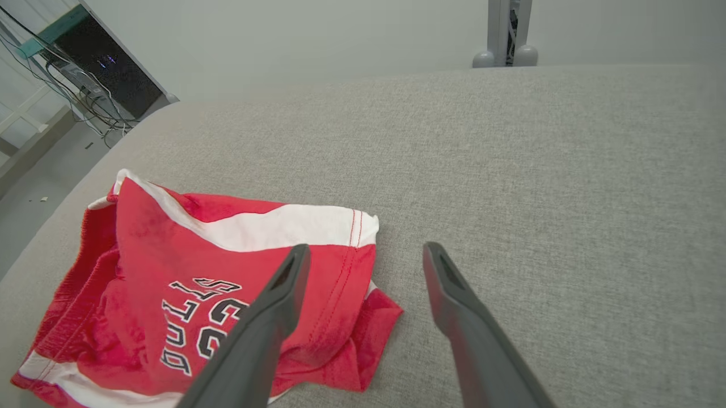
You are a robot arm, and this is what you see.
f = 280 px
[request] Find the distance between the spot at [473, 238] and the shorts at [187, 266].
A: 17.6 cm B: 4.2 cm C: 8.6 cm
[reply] A: 17.6 cm
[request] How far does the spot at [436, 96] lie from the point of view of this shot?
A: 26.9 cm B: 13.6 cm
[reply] A: 26.9 cm
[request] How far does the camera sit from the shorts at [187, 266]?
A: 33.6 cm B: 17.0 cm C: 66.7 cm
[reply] B: 17.0 cm
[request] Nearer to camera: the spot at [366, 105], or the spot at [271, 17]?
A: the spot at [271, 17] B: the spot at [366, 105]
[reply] B: the spot at [366, 105]
